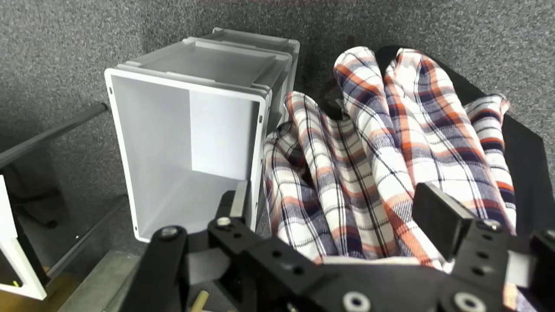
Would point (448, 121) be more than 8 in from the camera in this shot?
Yes
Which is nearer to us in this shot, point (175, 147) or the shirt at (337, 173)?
The shirt at (337, 173)
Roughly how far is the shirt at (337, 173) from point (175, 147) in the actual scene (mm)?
822 mm
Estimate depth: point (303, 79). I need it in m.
1.356 m
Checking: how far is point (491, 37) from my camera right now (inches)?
44.9 in
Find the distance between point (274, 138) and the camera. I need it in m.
0.640 m
